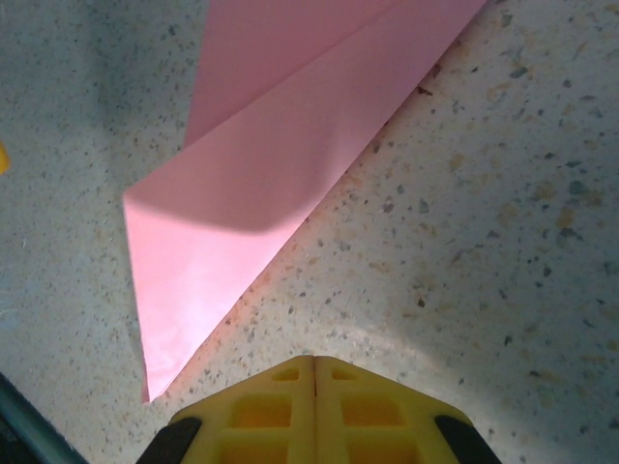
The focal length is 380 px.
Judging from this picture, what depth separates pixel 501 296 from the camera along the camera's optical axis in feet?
0.29

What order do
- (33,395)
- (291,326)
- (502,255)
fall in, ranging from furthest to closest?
1. (33,395)
2. (291,326)
3. (502,255)

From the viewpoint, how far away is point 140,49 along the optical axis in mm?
163

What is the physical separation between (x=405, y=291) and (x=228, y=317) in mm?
76

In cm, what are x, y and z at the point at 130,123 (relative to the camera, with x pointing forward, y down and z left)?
(17.5, -5.2, 8.4)

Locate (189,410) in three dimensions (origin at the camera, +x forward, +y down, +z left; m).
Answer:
(0.067, 0.031, 0.022)

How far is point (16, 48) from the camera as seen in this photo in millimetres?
243

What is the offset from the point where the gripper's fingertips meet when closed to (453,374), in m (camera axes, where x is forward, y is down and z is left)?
(0.006, 0.002, -0.036)

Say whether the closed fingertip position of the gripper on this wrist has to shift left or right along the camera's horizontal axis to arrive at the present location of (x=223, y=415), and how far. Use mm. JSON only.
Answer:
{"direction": "left", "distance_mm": 16}

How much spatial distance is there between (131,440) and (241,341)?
0.415ft

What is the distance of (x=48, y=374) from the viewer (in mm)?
282

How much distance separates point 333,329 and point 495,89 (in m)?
0.08

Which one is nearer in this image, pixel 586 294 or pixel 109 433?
pixel 586 294

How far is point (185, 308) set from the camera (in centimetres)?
16.0

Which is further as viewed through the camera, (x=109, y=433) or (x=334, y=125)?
(x=109, y=433)

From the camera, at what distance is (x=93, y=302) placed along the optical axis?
22.1cm

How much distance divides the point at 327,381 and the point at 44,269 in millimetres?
266

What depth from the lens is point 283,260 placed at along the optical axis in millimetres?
129

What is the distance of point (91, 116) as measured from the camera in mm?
196

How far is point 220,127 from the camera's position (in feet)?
0.44

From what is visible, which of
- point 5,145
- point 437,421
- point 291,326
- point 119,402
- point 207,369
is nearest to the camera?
point 437,421

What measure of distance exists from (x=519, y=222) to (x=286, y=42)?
0.08m

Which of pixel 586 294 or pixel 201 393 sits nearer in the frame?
pixel 586 294

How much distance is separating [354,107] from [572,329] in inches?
2.96

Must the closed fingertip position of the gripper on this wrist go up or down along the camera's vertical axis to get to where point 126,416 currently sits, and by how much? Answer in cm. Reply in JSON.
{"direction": "down", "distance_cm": 6.8}

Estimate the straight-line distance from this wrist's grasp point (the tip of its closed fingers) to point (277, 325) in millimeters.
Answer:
44

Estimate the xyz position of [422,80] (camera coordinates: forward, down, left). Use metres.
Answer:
(0.094, -0.039, -0.028)
